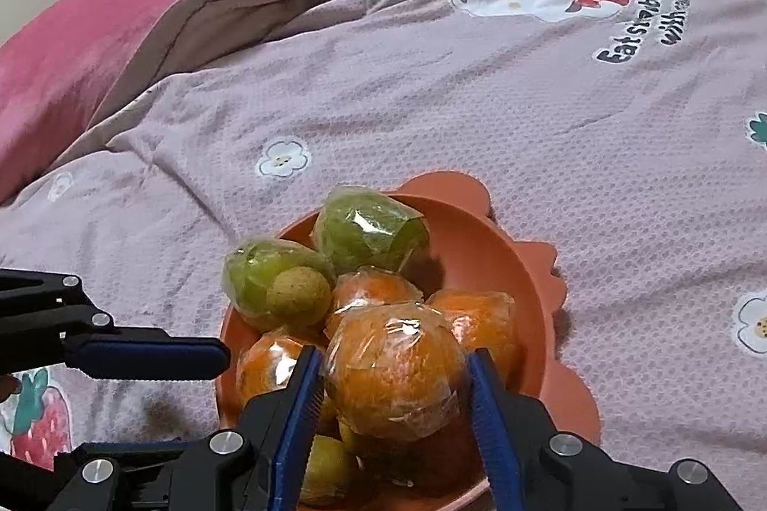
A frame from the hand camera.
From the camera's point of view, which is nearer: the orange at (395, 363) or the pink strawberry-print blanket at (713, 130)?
The orange is nearer the lens.

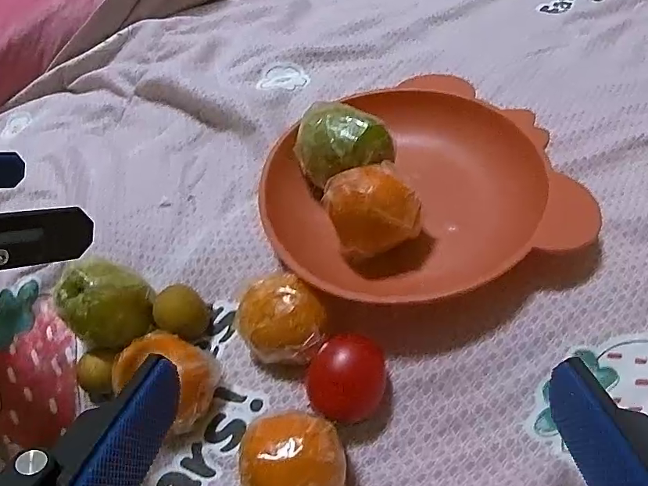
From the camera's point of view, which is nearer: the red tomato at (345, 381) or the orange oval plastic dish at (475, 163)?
The red tomato is nearer the lens.

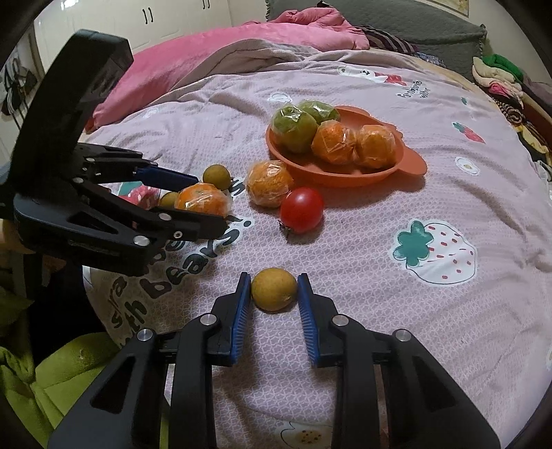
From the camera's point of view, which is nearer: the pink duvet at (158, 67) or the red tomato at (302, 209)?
The red tomato is nearer the lens.

